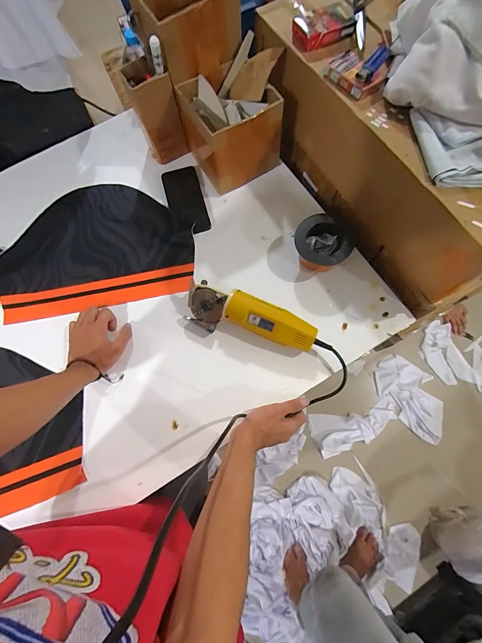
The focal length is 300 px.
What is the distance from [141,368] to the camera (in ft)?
1.901

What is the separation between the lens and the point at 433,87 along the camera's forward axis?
1.450 feet

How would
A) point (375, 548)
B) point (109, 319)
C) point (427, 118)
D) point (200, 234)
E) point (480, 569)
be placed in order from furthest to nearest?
1. point (375, 548)
2. point (480, 569)
3. point (200, 234)
4. point (109, 319)
5. point (427, 118)

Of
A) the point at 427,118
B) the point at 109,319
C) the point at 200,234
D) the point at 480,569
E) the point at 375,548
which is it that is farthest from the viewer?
the point at 375,548

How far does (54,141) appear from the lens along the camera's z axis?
0.726m

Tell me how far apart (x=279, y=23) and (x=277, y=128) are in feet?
0.662

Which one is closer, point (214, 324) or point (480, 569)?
point (214, 324)

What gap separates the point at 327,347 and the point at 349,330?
0.068 metres

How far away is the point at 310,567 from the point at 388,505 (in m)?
0.375

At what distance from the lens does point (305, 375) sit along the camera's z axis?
560mm

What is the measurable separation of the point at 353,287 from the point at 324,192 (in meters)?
0.254

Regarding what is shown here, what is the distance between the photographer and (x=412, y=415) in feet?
4.172

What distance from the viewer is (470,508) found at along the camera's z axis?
1.149 meters

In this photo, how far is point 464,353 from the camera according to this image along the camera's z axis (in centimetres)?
133.8

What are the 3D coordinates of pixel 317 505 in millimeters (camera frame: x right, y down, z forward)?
(293, 708, 1168)

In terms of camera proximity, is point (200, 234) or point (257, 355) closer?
point (257, 355)

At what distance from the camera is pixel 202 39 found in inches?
20.71

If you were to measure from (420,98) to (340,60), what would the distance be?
0.148m

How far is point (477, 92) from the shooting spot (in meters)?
0.435

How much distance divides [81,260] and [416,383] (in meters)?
1.333

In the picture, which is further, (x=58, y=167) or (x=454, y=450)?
(x=454, y=450)

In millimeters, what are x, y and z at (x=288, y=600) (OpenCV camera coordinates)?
(168, 983, 1070)

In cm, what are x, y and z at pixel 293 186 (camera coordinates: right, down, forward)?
(11.2, -28.5, 64.3)
